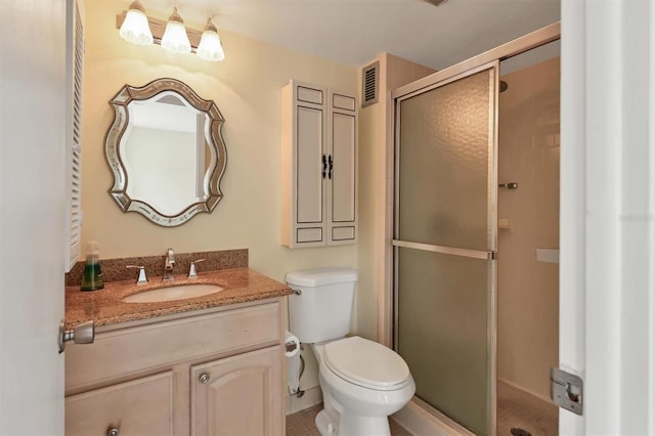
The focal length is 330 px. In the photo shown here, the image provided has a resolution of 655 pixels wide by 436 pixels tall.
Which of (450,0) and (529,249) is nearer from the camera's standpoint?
(450,0)

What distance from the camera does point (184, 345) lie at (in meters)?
1.23

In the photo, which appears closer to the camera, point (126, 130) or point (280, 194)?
point (126, 130)

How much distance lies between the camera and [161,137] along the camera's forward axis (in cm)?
163

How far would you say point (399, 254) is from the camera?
2.09m

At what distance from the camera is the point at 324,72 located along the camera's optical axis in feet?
6.95

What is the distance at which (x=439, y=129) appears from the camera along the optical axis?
181cm

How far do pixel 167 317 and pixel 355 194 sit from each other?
4.36ft

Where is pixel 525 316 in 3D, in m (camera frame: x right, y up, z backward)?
(1.25, -0.62, -2.07)

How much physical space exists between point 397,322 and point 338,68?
1698mm

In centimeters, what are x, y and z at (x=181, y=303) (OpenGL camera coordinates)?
(-54, -31, -121)

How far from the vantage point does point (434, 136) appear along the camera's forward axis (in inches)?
72.2

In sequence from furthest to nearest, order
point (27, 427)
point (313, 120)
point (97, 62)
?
point (313, 120), point (97, 62), point (27, 427)

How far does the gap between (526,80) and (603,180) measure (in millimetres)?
2042

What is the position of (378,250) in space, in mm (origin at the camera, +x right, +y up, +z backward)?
(327, -208, -2123)

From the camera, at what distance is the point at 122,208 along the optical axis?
154 centimetres

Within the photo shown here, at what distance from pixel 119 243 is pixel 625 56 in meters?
1.78

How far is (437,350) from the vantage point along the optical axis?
1.87 m

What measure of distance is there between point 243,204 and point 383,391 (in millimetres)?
1176

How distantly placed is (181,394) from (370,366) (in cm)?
83

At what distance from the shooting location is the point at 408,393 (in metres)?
1.46

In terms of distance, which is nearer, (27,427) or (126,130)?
(27,427)

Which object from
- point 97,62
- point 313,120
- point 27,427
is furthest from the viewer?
point 313,120
